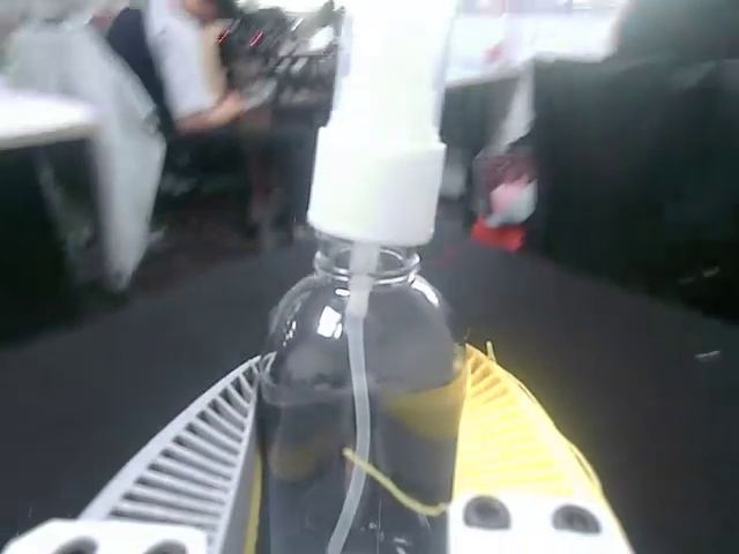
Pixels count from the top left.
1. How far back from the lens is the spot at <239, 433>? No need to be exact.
Estimated at 10 centimeters.
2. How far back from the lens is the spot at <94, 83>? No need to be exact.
Estimated at 111 centimeters.
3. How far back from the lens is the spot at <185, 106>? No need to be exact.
Estimated at 130 centimeters.
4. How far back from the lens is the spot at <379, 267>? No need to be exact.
Estimated at 9 centimeters.
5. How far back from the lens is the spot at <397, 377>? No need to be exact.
Estimated at 9 centimeters.
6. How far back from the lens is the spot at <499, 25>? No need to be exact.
Estimated at 199 centimeters.
